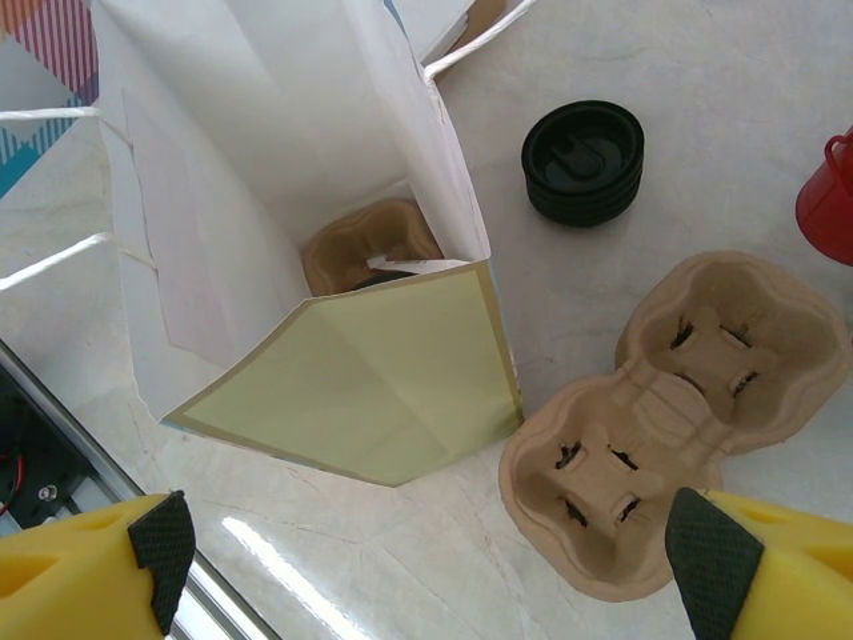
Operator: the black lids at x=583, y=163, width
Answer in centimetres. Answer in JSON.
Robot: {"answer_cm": 8.8}
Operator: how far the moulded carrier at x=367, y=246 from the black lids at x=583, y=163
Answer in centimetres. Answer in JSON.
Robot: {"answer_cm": 18.8}
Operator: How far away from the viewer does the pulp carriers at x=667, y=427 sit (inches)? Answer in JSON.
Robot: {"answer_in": 11.3}
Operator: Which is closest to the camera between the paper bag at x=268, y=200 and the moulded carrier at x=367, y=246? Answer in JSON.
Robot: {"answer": "paper bag"}
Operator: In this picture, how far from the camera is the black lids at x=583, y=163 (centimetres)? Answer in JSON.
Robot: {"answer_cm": 41.0}
